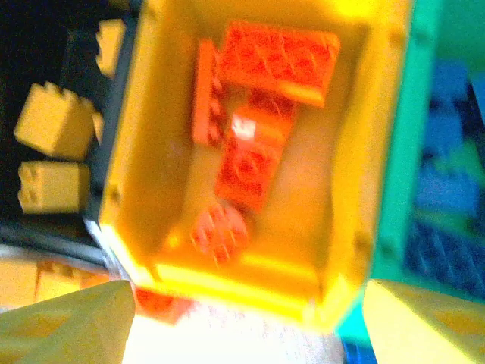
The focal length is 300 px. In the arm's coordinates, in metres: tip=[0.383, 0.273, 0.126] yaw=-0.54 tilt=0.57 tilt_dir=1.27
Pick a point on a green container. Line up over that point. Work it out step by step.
Green container: at (394, 152)
Where the gripper would land: (271, 251)
Error right in the image: about 0.055 m
Error up in the image: about 0.050 m
Image right, in the arm's axes = (cos(yaw), sin(yaw)) = (cos(-0.54), sin(-0.54)) = (0.858, -0.514)
Image up, in the arm's axes = (-sin(yaw), cos(yaw)) = (0.514, 0.858)
Move = error right * image right + error up * image up = 0.055 * (0.858, -0.514) + 0.050 * (0.514, 0.858) = (0.073, 0.015) m
New position = tip + move = (0.383, 0.273) + (0.073, 0.015) = (0.456, 0.288) m
Length of the move = sqrt(0.073^2 + 0.015^2) = 0.075 m
Lined up before moving (within 0.02 m)? 0.075 >= 0.02, so no
